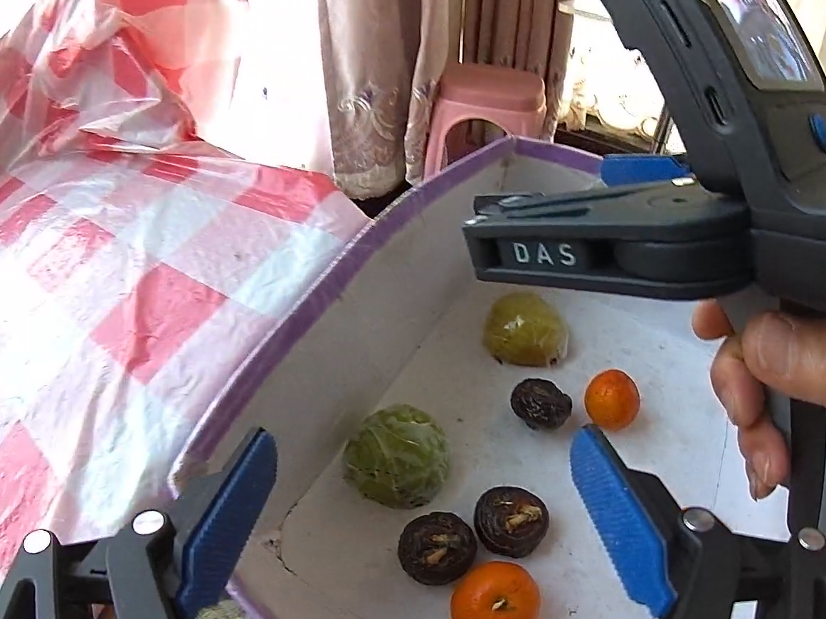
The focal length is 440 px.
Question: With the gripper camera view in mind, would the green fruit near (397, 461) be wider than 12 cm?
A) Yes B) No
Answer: B)

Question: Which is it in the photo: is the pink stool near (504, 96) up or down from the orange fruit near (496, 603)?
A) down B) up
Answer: B)

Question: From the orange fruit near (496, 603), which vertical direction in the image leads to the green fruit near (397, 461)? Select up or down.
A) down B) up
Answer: B)

